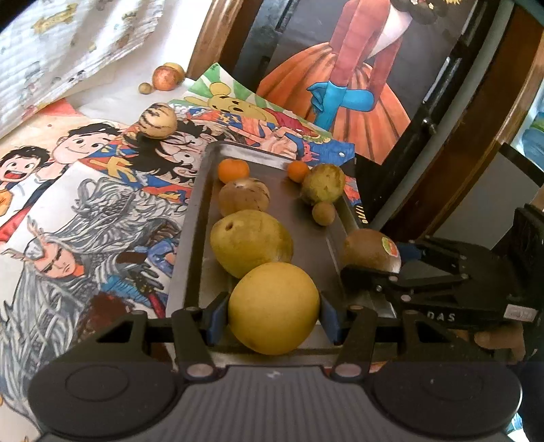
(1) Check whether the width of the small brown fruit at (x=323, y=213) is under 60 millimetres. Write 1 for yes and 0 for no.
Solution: 1
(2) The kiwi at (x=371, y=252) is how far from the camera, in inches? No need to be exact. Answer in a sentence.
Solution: Looking through the camera, the kiwi at (x=371, y=252) is about 8 inches away.
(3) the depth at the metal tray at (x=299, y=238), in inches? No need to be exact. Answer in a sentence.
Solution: The metal tray at (x=299, y=238) has a depth from the camera of 10 inches.
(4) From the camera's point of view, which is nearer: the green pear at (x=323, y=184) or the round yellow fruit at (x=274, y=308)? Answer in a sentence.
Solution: Weighing the green pear at (x=323, y=184) against the round yellow fruit at (x=274, y=308) for camera distance, the nearer is the round yellow fruit.
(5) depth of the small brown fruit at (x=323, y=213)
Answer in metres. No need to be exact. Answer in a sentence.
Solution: The small brown fruit at (x=323, y=213) sits 0.29 metres from the camera.
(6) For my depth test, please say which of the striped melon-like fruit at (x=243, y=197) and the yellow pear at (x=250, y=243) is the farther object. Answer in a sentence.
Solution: As for the striped melon-like fruit at (x=243, y=197) and the yellow pear at (x=250, y=243), the farther away is the striped melon-like fruit.
